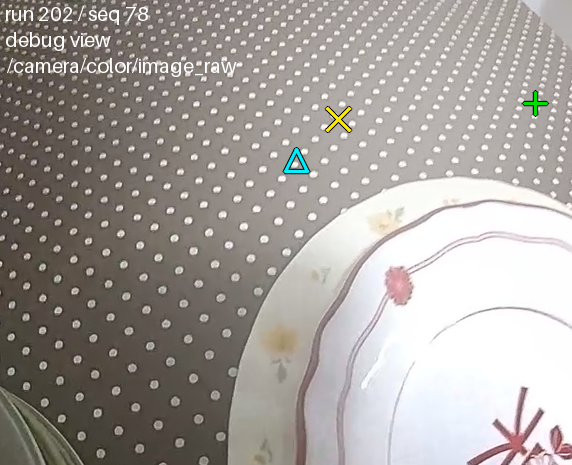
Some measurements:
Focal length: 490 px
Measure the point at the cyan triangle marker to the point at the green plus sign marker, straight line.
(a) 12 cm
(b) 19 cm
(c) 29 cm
(b)
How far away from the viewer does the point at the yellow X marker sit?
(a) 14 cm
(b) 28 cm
(b)
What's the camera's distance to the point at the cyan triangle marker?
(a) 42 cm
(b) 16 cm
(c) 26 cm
(c)
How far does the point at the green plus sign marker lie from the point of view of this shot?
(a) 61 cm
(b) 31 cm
(b)
